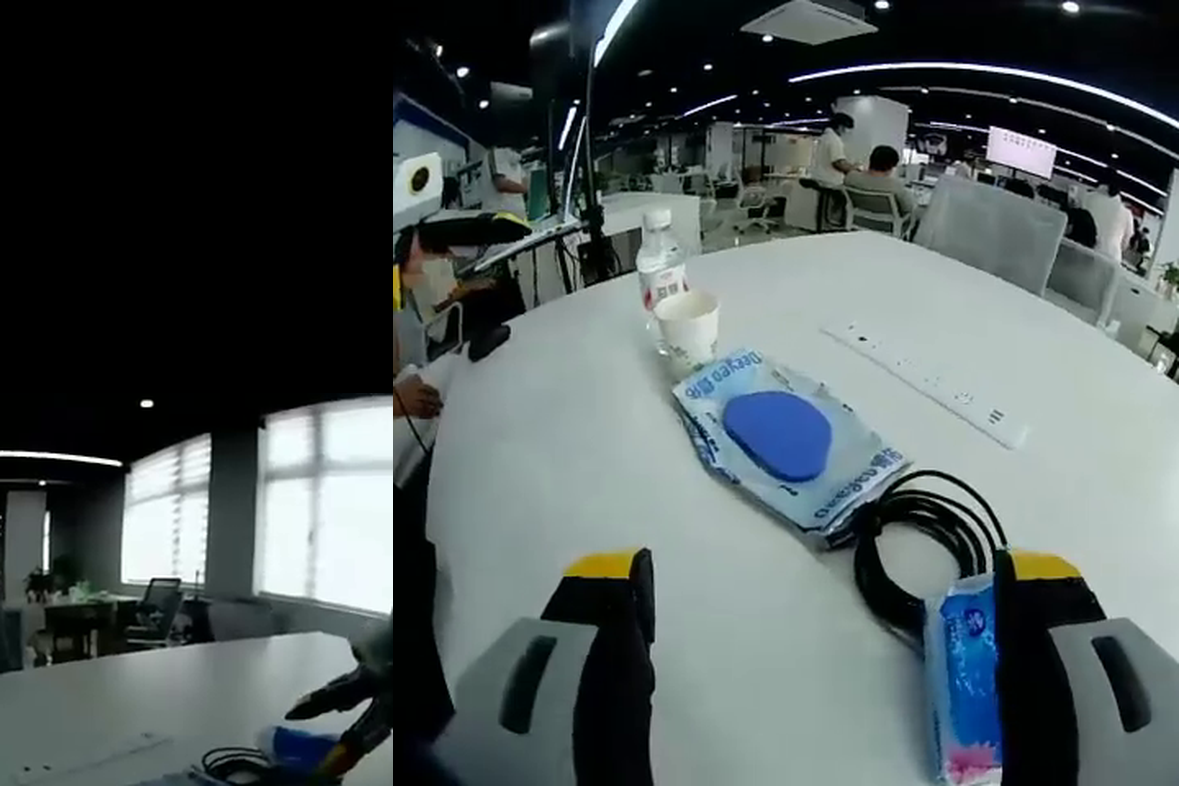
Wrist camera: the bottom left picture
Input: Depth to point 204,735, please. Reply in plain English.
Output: Looks like 0.56 m.
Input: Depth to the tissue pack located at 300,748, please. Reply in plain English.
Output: Looks like 0.46 m.
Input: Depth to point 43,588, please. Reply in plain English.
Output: Looks like 3.59 m.
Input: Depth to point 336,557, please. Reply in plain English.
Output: Looks like 2.51 m.
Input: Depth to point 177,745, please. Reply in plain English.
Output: Looks like 0.53 m.
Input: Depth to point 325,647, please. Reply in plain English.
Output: Looks like 1.33 m.
